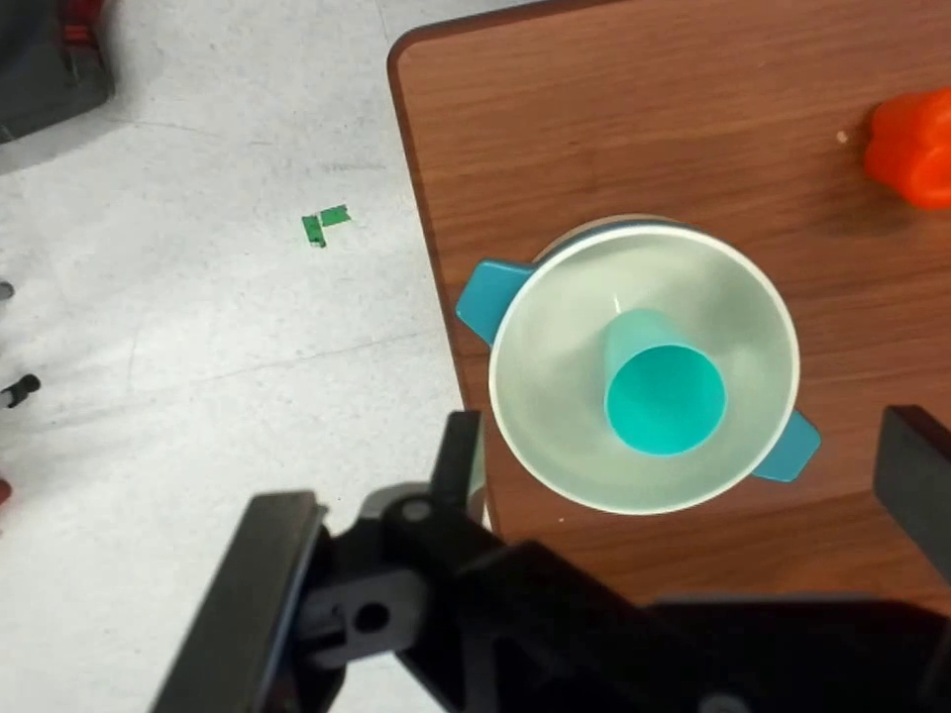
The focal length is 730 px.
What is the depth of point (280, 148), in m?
1.045
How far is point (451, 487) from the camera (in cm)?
12.4
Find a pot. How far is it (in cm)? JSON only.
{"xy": [550, 396], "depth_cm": 34.8}
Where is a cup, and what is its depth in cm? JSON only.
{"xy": [668, 396], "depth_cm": 29.3}
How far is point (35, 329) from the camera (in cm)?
113.4
